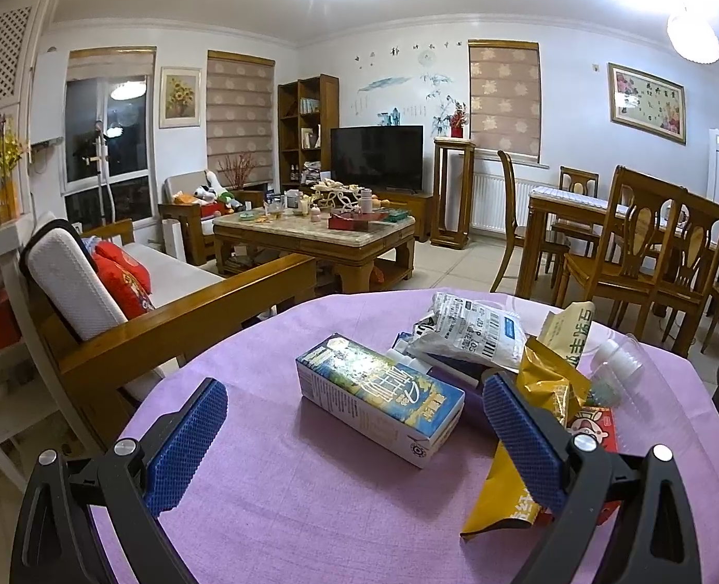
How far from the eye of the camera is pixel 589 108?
2271 millimetres

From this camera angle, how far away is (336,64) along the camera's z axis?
3.588m

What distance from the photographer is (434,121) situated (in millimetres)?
3284

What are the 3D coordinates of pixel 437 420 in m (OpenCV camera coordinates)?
(0.049, 0.081, 0.186)

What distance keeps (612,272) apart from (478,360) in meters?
1.528

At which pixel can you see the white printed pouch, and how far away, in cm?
(467, 333), 24.5 cm

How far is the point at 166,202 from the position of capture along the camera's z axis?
2955 millimetres

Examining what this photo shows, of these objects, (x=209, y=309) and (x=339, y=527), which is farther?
(x=209, y=309)

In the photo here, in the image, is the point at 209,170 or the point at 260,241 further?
the point at 209,170

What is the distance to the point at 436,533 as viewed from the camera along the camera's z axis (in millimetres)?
153

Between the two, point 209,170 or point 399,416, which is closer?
point 399,416

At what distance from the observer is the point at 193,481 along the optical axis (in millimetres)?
177

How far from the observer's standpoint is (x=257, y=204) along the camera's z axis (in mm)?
3175

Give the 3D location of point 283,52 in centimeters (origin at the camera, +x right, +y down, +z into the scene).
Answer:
(-109.7, -346.9, 360.2)

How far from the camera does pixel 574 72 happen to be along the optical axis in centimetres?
218.4

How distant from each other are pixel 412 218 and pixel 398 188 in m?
1.321

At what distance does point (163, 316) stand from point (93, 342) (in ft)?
0.710

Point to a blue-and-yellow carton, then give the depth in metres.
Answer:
[379, 400], 0.203 metres

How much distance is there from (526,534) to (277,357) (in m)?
0.275
